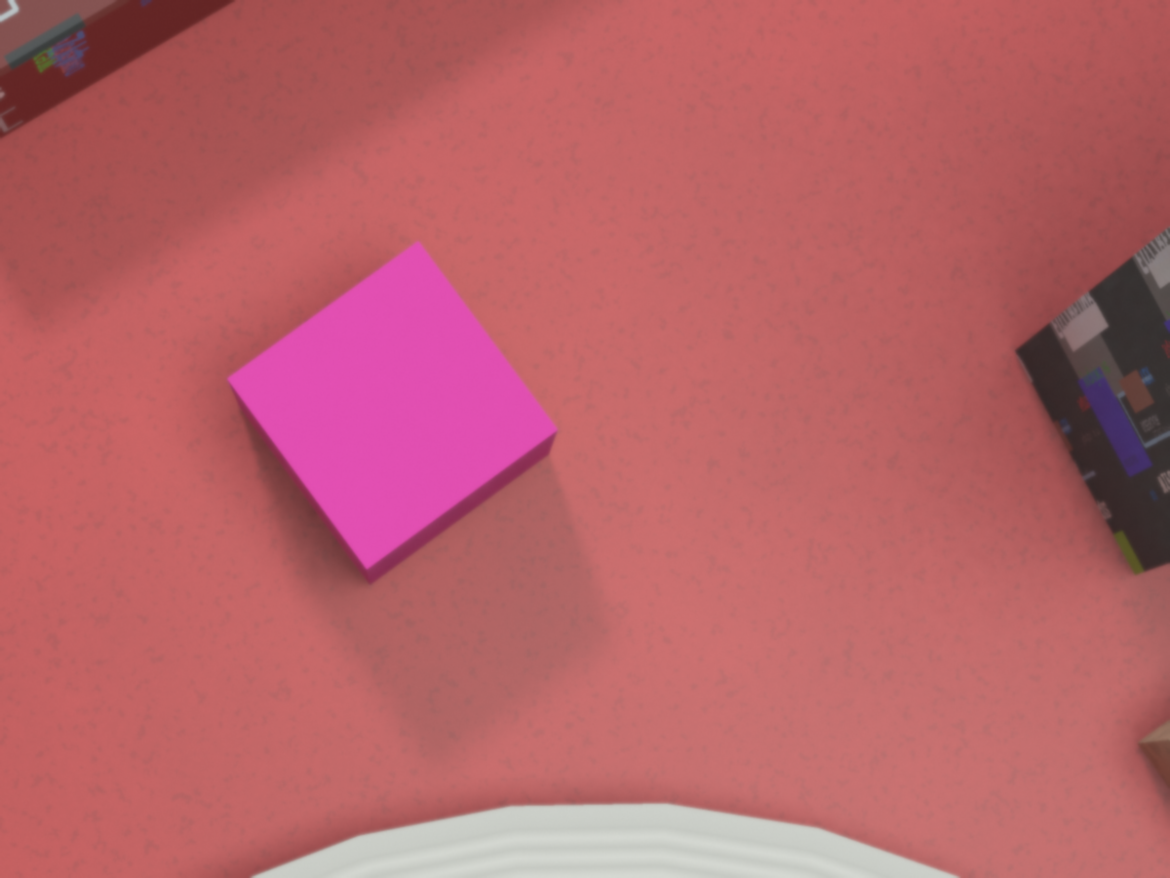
Given 1100 mm, is the spot at pixel column 777, row 670 nearer the camera than that?
[A] No [B] Yes
-> B
Tell me the distance from the camera to the cube at column 394, row 413.
[A] 500 mm [B] 1003 mm
-> A
Estimate how far from the lens the spot at pixel column 967, row 814 is.
[A] 531 mm [B] 1089 mm
-> A
How far does the spot at pixel column 824, row 858 lie from the point of view of this shot?
[A] 110 mm [B] 512 mm [C] 237 mm
-> B
distance from camera to the spot at pixel column 62, row 423?
[A] 1038 mm [B] 2027 mm [C] 3960 mm [D] 531 mm
-> D
The spot at pixel column 860, row 874 is how far from the camera?
[A] 512 mm [B] 322 mm
-> A
What distance is the spot at pixel column 501, row 584 from the camera at?
[A] 532 mm [B] 808 mm [C] 350 mm [D] 1228 mm
-> A
